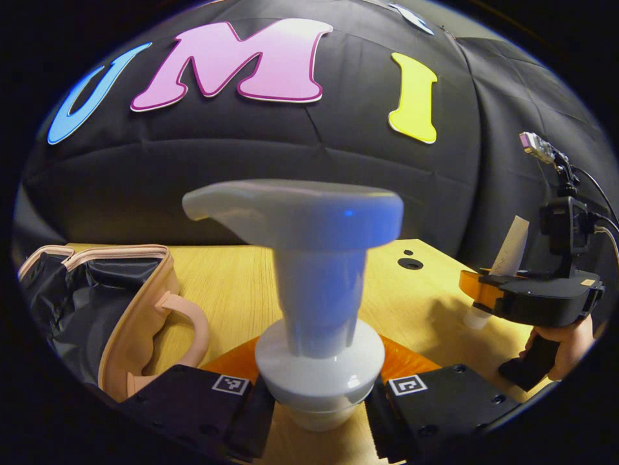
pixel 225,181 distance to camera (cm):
33.9
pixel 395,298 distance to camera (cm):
27.8
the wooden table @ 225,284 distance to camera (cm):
29.6
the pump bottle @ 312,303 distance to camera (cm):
6.0
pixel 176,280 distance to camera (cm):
23.0
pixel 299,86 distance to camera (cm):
27.4
